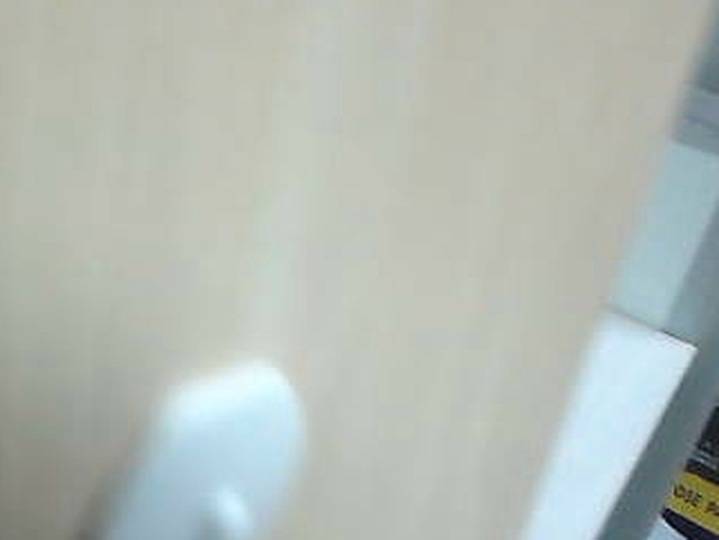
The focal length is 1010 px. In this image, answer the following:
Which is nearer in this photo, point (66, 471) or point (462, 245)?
point (66, 471)

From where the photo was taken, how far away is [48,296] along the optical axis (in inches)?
3.09

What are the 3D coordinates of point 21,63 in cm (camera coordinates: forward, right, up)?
(6.9, -2.3, 1.4)

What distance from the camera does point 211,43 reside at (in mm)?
83

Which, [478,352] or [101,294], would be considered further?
[478,352]

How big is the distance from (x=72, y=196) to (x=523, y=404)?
122 millimetres

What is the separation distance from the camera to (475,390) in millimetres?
163

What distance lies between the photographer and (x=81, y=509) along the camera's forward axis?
0.303ft

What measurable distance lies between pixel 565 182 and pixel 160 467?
8.5cm

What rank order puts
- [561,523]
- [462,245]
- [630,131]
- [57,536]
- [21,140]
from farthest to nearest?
1. [561,523]
2. [630,131]
3. [462,245]
4. [57,536]
5. [21,140]

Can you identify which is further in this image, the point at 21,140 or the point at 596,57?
the point at 596,57

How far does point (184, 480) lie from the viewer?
99mm

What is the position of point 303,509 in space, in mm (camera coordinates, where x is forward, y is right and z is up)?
(130, -7, -31)

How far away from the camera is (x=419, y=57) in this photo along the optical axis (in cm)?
11.0

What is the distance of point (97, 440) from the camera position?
3.54 inches

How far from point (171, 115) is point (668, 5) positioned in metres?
0.102

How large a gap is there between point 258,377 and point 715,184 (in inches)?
24.47

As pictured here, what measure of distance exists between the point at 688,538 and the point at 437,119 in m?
1.445

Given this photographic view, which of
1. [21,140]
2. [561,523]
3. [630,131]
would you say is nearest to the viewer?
[21,140]

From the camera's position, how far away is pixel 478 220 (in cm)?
13.8

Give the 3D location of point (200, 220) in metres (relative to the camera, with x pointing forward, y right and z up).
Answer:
(0.090, -0.014, 0.004)

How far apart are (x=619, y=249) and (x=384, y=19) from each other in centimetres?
10.1

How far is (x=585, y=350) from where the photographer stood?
7.84 inches
